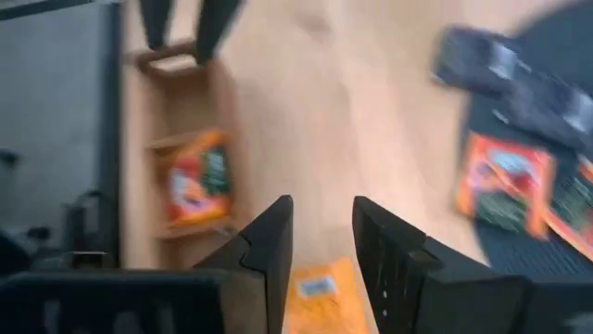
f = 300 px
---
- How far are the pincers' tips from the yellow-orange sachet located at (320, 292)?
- about 6.5 inches
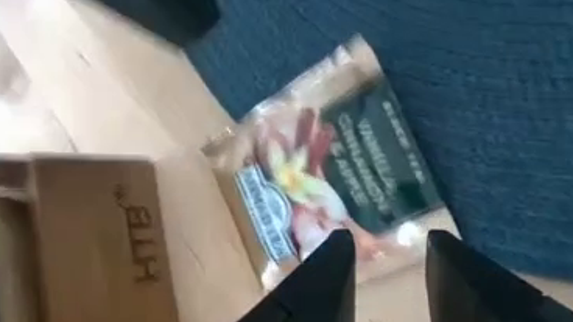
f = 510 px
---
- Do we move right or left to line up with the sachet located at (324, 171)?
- left
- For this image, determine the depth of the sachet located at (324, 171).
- about 6.3 inches
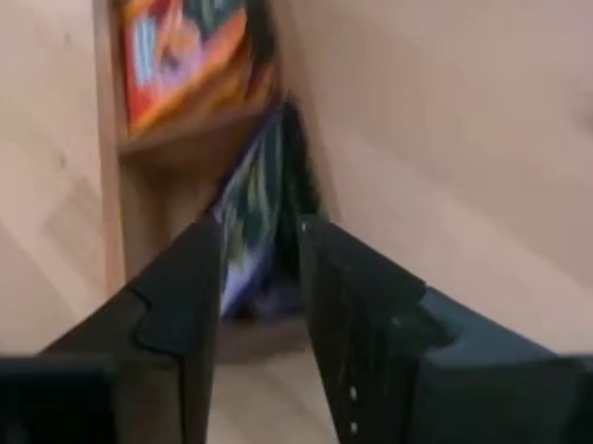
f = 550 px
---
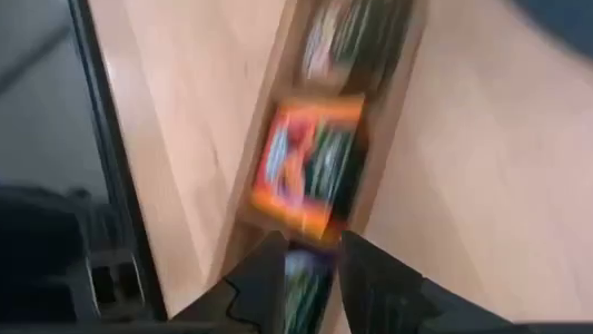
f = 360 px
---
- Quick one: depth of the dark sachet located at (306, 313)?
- about 7.4 inches
